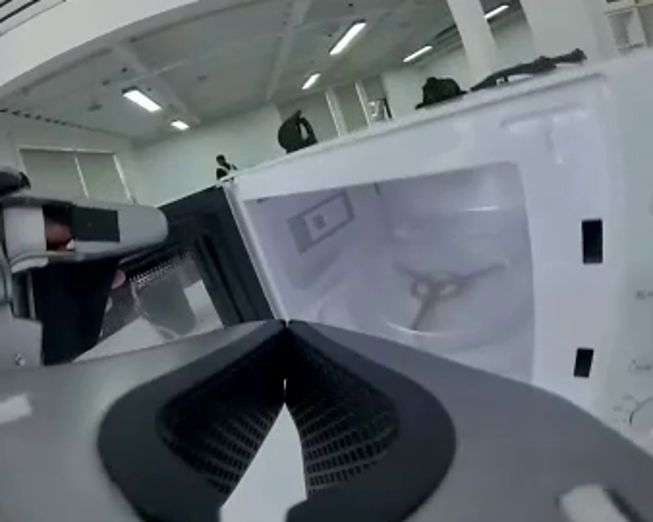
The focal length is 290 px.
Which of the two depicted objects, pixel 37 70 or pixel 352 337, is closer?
pixel 352 337

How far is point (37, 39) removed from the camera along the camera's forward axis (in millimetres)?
1157

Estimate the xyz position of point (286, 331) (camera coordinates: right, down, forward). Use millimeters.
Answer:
(-14, 26, 107)

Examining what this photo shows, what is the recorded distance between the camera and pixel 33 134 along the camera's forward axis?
7.095 feet

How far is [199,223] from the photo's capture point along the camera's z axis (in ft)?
0.987

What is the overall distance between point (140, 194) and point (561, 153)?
5337mm

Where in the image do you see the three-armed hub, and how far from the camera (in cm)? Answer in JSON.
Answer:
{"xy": [447, 283], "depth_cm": 36.5}

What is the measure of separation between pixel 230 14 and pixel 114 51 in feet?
3.612

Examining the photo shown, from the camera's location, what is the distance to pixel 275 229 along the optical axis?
0.356m

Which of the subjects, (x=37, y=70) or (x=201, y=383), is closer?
(x=201, y=383)

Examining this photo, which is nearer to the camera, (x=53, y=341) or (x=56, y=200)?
(x=56, y=200)

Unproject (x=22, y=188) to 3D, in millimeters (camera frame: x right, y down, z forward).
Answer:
(-143, -25, 92)

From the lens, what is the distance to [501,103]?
0.109m

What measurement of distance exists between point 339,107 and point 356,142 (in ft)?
16.639

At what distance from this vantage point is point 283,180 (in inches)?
9.61

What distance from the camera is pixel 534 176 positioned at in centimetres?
12.0

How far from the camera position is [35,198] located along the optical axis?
96 millimetres

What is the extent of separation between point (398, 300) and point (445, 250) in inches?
4.77
